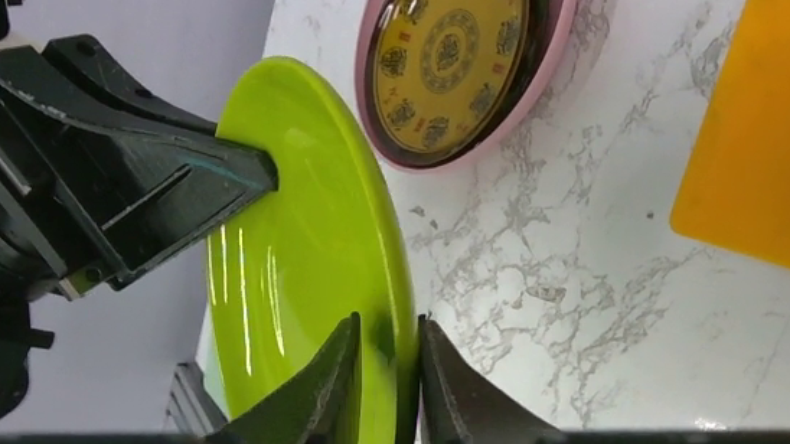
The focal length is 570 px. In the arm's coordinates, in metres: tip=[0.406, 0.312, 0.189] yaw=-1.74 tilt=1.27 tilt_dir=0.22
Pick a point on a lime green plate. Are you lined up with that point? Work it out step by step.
Lime green plate: pixel (314, 254)
Where the gripper would land if lowered vertically: (682, 348)
Gap right in the picture: about -0.048 m
Gap up in the picture: about 0.029 m
Picture right, in the arm's axes = (cos(yaw), sin(yaw)) = (cos(-1.74), sin(-1.74)) = (-0.168, -0.986)
Picture up, in the arm's axes = (-sin(yaw), cos(yaw)) = (0.986, -0.168)
Move = gap right * picture right + gap up * picture up = -0.048 * (-0.168, -0.986) + 0.029 * (0.986, -0.168) = (0.037, 0.042) m
Goal = tip + move = (0.406, 0.312) + (0.037, 0.042) = (0.443, 0.354) m
Length of the move = sqrt(0.037^2 + 0.042^2) = 0.056 m
Lined up (within 0.02 m)? 0.056 >= 0.02, so no
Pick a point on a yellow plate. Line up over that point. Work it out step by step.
Yellow plate: pixel (449, 41)
Where the gripper would land if lowered vertically: (682, 348)
Gap right in the picture: about -0.117 m
Gap up in the picture: about 0.205 m
Picture right, in the arm's axes = (cos(yaw), sin(yaw)) = (cos(-1.74), sin(-1.74)) = (-0.168, -0.986)
Picture up, in the arm's axes = (-sin(yaw), cos(yaw)) = (0.986, -0.168)
Move = gap right * picture right + gap up * picture up = -0.117 * (-0.168, -0.986) + 0.205 * (0.986, -0.168) = (0.222, 0.081) m
Goal = tip + move = (0.406, 0.312) + (0.222, 0.081) = (0.628, 0.393) m
Length of the move = sqrt(0.222^2 + 0.081^2) = 0.236 m
Lined up to begin with (within 0.02 m)? 0.236 >= 0.02, so no
